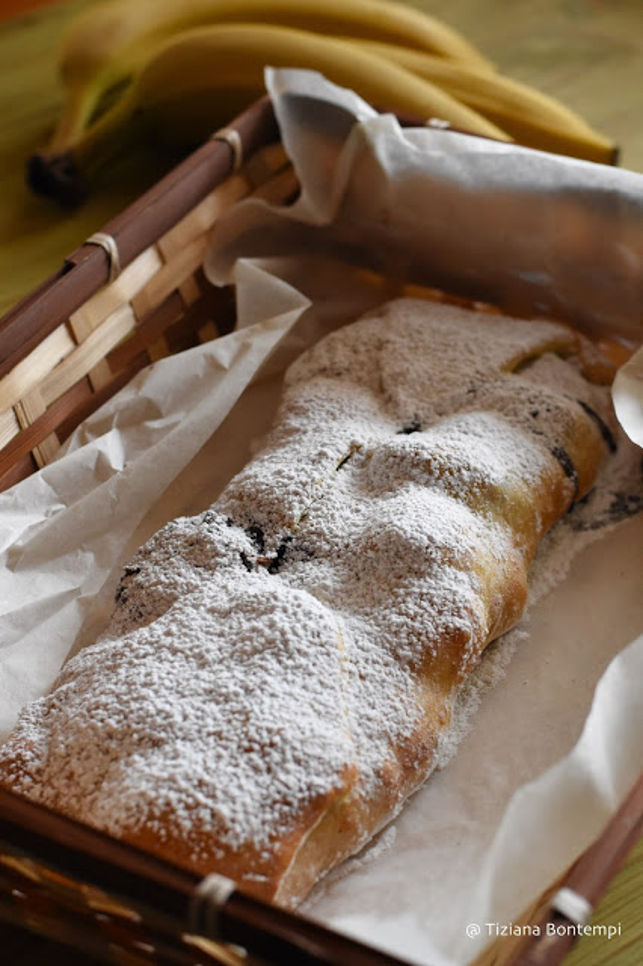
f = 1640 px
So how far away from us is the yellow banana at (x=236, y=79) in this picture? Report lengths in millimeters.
The yellow banana at (x=236, y=79) sits about 625 millimeters away.
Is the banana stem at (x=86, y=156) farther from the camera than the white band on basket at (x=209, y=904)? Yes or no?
Yes
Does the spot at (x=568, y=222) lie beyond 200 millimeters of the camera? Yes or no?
Yes
